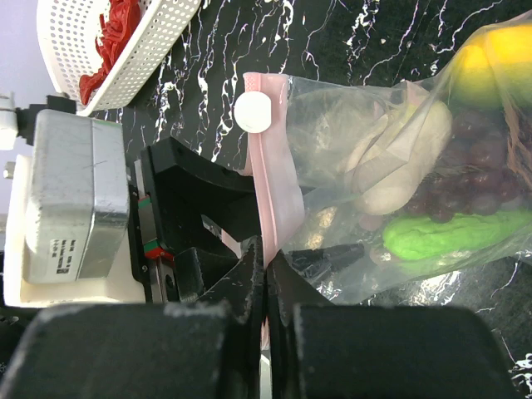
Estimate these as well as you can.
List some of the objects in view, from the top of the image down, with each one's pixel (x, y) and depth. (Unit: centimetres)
1. white plastic basket: [67, 30]; 59.9 cm
2. dark purple grape bunch: [476, 179]; 29.3 cm

